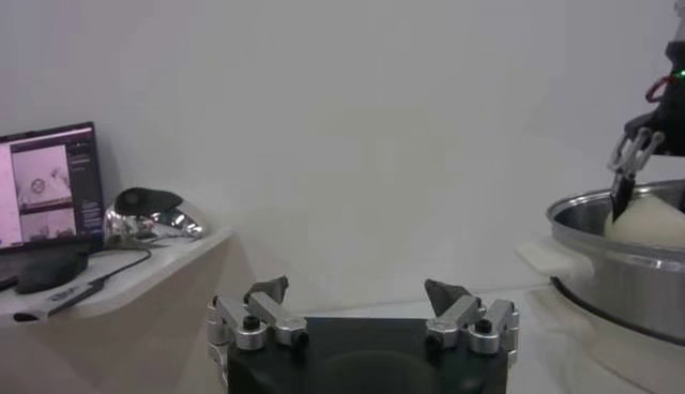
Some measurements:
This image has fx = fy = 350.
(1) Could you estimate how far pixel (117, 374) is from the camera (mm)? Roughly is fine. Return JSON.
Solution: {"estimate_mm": 816}
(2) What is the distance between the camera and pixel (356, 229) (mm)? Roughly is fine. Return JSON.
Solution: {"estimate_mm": 711}
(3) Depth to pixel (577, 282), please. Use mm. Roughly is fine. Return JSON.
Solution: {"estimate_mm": 321}
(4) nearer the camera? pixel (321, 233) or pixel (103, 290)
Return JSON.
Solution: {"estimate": "pixel (103, 290)"}
